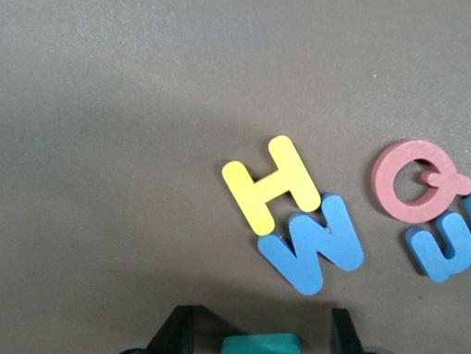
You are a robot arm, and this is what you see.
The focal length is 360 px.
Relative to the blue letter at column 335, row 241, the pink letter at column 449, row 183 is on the right in the image.
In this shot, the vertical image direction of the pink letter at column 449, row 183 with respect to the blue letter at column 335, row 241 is up.
